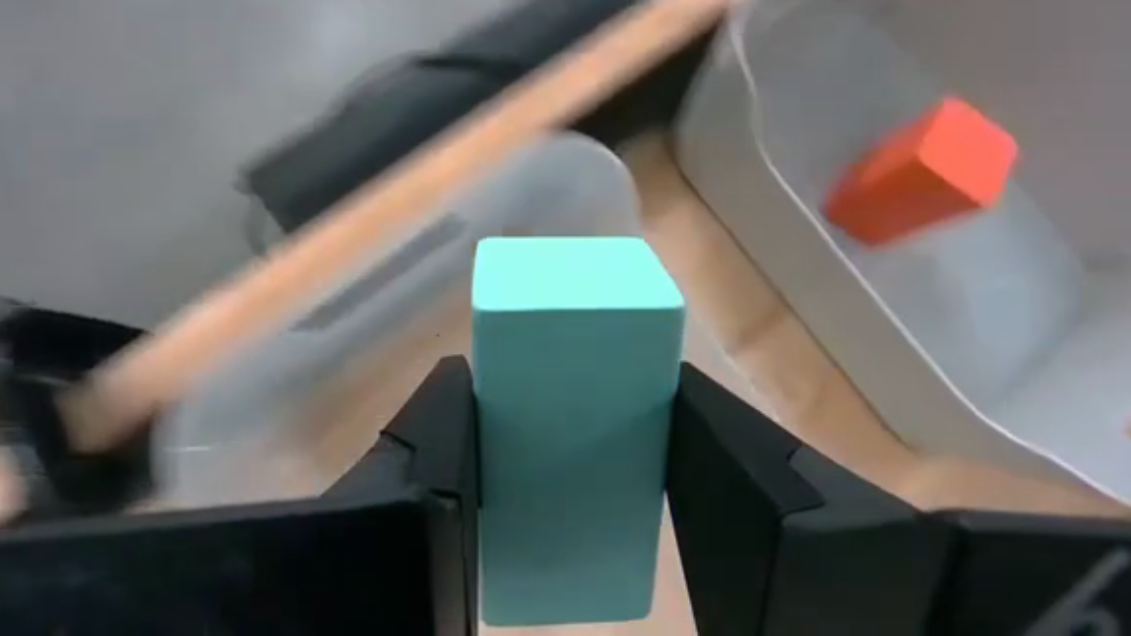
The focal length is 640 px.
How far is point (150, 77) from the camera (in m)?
1.09
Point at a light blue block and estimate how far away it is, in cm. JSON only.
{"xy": [576, 294], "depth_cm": 8.9}
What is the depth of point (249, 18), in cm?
113.6
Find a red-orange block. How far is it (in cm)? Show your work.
Location: (931, 176)
Endpoints: (891, 134), (948, 219)
Size in pixels = sqrt((948 - 891)^2 + (219 - 134)^2) = 102 px
True size ≈ 3.6 cm
Distance from the camera = focal length * true size / size in pixels = 640 * 3.6 / 102 = 22.6 cm
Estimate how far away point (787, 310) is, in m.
0.26
